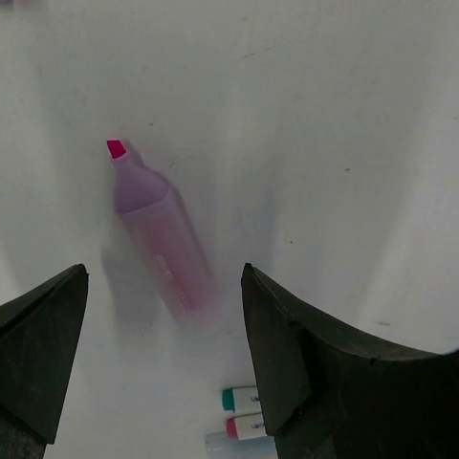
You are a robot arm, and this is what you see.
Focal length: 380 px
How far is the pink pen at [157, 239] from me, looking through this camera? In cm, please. 15.7 centimeters.
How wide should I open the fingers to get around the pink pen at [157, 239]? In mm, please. 26 millimeters.
